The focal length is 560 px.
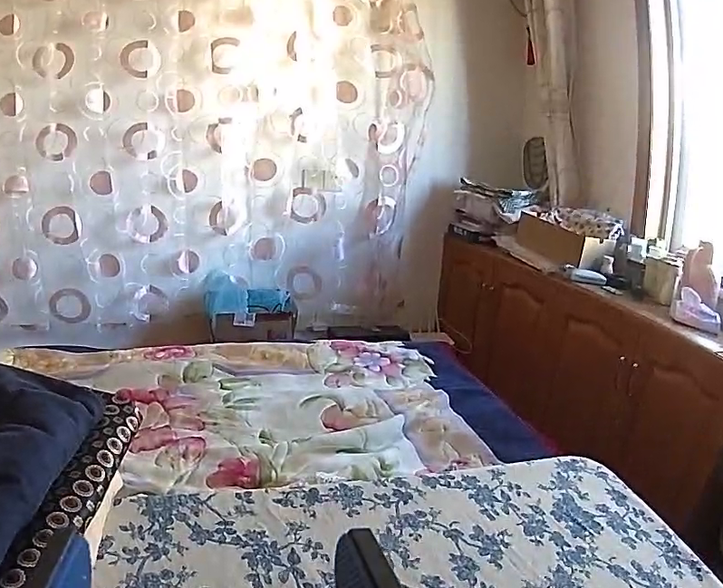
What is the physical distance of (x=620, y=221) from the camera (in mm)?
1930

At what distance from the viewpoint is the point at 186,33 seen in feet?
6.007

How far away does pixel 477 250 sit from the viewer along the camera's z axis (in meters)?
2.234

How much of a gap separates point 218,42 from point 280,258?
0.879 meters

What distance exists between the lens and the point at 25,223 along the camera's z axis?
1752 millimetres

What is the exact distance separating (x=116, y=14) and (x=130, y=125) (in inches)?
17.47

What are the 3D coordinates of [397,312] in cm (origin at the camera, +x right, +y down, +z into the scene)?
(15.5, 7.5, 241.6)

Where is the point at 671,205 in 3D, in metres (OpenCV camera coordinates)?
(1.197, -0.382, 1.870)

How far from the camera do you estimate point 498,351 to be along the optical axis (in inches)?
83.18

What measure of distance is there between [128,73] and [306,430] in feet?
4.807

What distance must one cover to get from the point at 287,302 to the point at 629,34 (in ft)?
5.762

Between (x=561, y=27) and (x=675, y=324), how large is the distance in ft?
4.182

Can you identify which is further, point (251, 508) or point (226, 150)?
point (226, 150)

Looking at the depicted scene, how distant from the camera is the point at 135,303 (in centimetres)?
198.7

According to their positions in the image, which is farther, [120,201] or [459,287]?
[459,287]

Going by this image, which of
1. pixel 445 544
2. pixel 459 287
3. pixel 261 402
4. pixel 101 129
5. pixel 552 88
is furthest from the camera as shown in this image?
pixel 459 287

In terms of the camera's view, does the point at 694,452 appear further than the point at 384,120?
No

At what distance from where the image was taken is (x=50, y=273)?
72.07 inches

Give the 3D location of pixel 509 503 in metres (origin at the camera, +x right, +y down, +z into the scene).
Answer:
(0.145, 0.183, 0.479)

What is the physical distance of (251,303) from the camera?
206.4 centimetres

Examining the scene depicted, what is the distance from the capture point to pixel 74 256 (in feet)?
6.092

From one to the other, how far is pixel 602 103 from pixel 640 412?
4.025ft

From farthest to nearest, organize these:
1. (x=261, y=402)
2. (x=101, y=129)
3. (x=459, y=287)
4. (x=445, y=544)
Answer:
(x=459, y=287) > (x=101, y=129) > (x=261, y=402) > (x=445, y=544)
